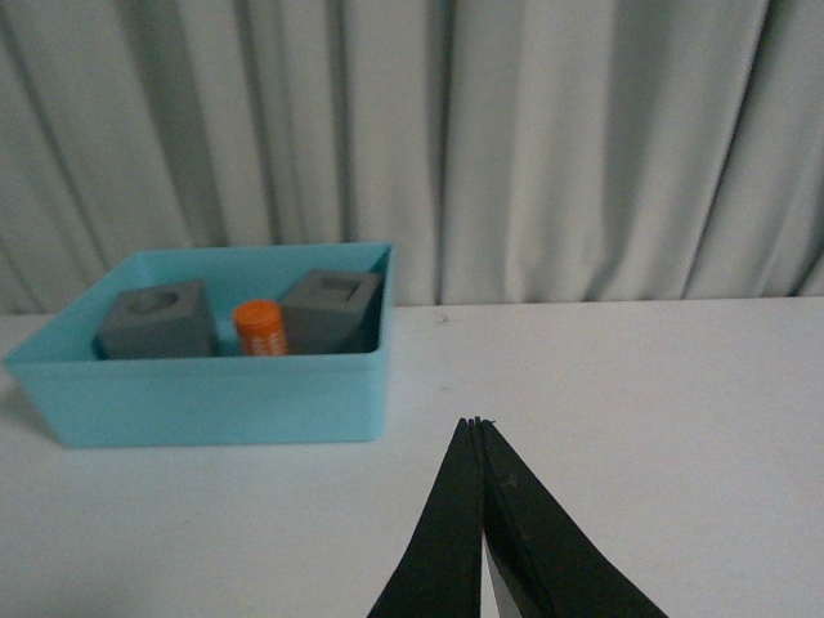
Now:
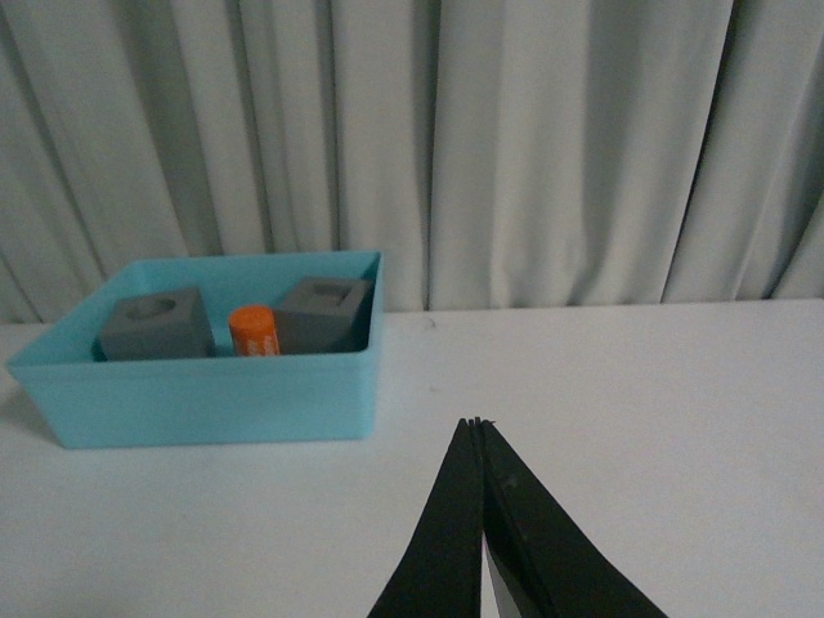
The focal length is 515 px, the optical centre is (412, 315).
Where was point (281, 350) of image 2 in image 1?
[288, 347]
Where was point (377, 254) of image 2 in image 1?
[388, 246]
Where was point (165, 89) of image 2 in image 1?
[168, 73]
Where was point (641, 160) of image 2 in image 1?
[666, 150]
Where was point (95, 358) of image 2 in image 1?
[95, 355]
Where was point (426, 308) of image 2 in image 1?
[438, 302]
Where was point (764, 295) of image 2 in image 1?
[789, 292]
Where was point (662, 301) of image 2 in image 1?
[683, 298]
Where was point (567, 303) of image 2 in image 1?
[584, 298]
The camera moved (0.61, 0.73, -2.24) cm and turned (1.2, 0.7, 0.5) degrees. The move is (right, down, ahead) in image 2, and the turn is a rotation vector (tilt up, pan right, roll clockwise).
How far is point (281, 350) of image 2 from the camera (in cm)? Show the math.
Same point in image 1: (288, 347)
Lens distortion: small
Corrected for the turn = (288, 347) rotated by (-1.2, -0.7, -0.5) degrees = (281, 359)
Parallax in y = 359 - 350 = 9 px, too small to triangulate
Depth: about 56.4 cm
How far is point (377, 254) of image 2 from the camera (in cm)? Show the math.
Same point in image 1: (388, 246)
Lens distortion: small
Corrected for the turn = (388, 246) rotated by (-1.2, -0.7, -0.5) degrees = (381, 257)
Parallax in x = 381 - 377 = 4 px, too small to triangulate
Depth: about 63.3 cm
